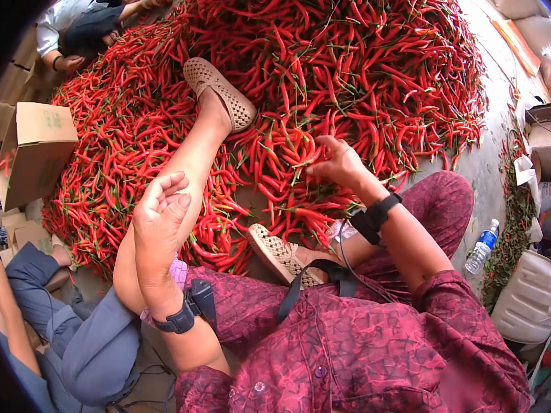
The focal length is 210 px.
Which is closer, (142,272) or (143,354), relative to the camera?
(142,272)

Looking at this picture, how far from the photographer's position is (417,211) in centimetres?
34.5

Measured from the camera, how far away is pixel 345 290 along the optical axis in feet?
1.052

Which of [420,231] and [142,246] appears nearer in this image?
[142,246]

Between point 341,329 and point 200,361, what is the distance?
23.0 cm

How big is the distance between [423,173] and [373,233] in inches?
11.37

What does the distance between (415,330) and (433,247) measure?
0.463 ft

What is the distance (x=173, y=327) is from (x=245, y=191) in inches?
13.56

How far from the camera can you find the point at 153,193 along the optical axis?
23.1 centimetres

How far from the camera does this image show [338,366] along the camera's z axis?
154 mm

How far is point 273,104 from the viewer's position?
0.466 meters

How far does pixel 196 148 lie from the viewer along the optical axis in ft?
1.264

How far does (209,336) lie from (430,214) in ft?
1.493

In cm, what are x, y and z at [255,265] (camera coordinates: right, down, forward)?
(-5.2, 14.7, 51.7)

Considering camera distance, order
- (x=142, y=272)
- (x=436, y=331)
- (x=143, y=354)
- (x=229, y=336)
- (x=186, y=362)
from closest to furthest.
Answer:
(x=436, y=331)
(x=142, y=272)
(x=186, y=362)
(x=229, y=336)
(x=143, y=354)

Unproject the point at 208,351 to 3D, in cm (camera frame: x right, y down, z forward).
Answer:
(-11.4, 22.7, 26.8)

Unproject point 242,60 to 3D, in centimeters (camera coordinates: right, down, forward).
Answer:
(-9.5, -37.7, 45.0)

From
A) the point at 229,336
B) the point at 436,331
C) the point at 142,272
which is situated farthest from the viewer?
the point at 229,336

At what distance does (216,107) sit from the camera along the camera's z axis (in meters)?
0.406

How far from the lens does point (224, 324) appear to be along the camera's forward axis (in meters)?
0.334

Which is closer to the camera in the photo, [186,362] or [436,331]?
[436,331]

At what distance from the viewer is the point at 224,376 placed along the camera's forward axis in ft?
0.752

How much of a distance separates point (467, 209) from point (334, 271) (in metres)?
0.322
